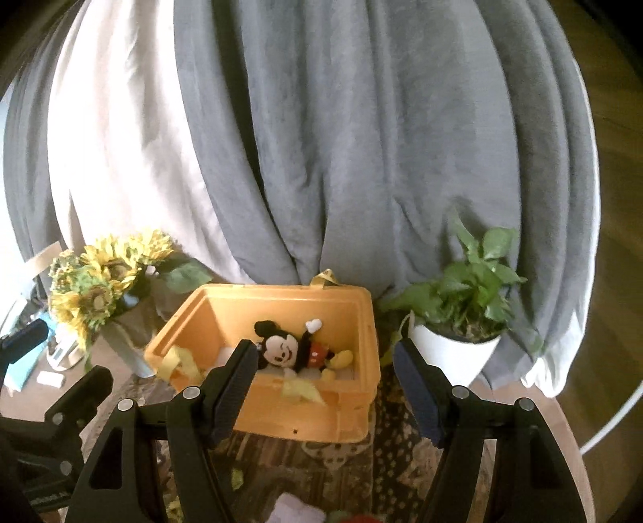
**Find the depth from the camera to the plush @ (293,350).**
384 mm

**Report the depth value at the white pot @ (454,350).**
255 mm

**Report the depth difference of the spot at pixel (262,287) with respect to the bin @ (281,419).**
109 mm

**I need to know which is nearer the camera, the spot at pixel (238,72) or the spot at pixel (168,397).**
the spot at pixel (238,72)

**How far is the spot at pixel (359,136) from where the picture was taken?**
269 mm

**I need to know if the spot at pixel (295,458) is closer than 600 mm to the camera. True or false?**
true

